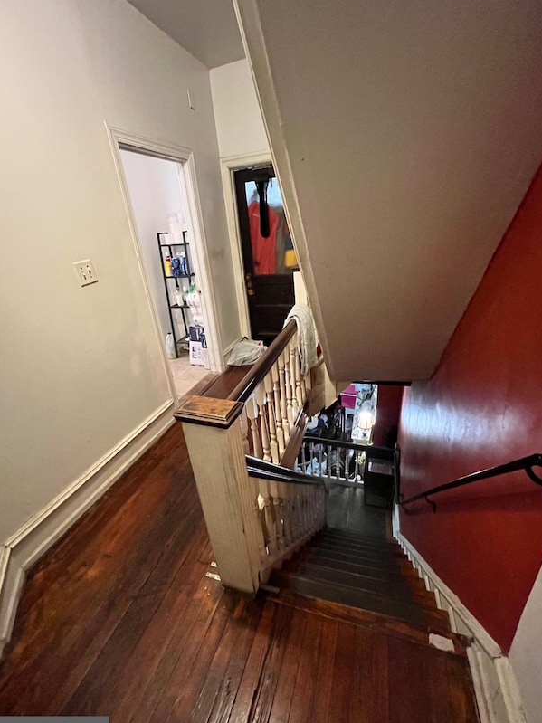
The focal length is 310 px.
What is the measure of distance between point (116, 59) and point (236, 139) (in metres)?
1.35

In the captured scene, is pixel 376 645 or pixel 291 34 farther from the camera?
pixel 376 645

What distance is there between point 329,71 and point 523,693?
4.90 feet

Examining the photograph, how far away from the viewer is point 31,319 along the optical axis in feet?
4.90

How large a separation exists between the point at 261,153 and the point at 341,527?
3951 millimetres

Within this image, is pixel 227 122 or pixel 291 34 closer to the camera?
pixel 291 34

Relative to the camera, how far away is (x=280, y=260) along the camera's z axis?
3478 millimetres

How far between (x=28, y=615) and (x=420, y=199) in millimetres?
2073

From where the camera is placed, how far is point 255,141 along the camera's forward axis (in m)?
3.07

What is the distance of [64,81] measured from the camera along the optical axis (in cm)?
165

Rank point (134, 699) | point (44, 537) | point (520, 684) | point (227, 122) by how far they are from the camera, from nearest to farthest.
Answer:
point (520, 684) < point (134, 699) < point (44, 537) < point (227, 122)

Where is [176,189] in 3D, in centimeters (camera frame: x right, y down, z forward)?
(-108, -197, 368)

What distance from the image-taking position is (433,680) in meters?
0.99

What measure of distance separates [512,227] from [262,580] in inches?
62.5

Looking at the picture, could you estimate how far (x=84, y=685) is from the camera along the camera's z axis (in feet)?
3.43

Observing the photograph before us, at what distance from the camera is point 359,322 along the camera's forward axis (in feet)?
4.27

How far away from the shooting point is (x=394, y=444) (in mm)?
3775

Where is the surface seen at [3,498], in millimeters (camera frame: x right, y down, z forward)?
(-1175, 604, 1358)

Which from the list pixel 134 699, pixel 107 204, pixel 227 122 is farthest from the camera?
pixel 227 122

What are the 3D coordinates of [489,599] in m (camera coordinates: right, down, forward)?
(0.71, 0.78, 0.98)

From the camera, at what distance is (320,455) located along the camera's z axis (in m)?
4.24

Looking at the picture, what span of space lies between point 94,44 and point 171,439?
243 cm
